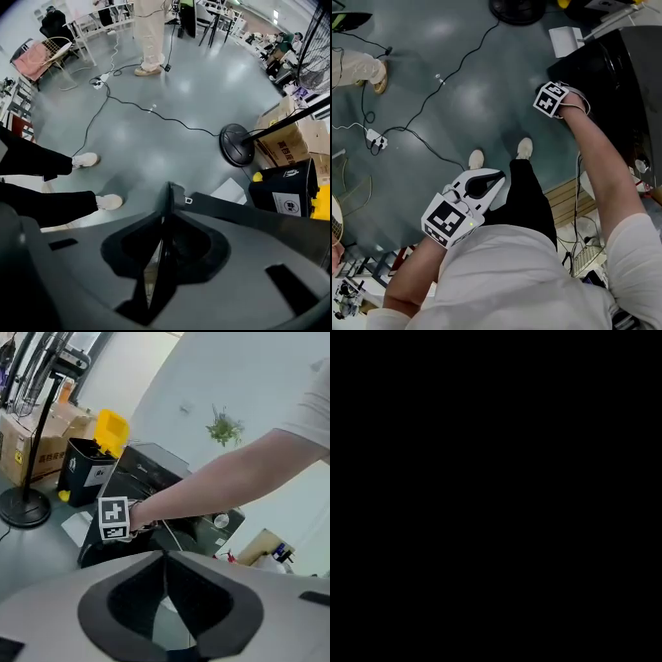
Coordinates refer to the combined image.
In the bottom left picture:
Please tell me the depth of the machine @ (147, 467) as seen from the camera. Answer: Roughly 56.3 cm.
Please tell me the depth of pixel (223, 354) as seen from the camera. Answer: Roughly 89.1 cm.
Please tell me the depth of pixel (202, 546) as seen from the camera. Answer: Roughly 65.6 cm.
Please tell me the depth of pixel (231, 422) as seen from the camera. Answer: Roughly 62.3 cm.
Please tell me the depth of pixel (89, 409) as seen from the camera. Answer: Roughly 147.6 cm.
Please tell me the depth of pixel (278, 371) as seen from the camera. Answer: Roughly 85.4 cm.
